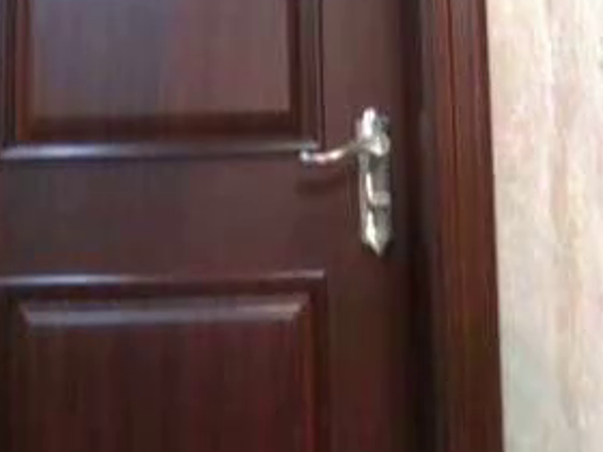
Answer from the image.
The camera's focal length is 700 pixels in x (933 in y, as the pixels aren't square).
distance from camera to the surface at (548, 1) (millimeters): 909
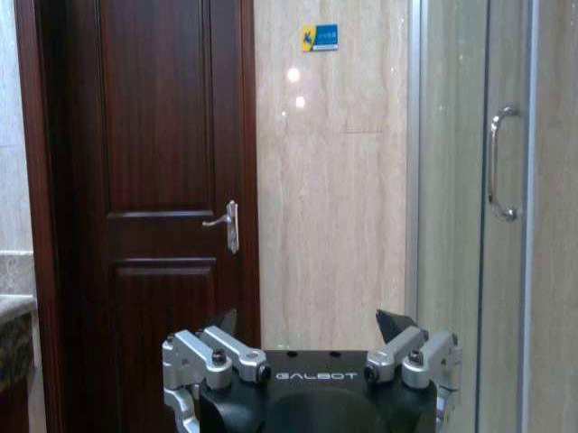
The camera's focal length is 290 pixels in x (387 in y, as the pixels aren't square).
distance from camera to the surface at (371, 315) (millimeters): 1014
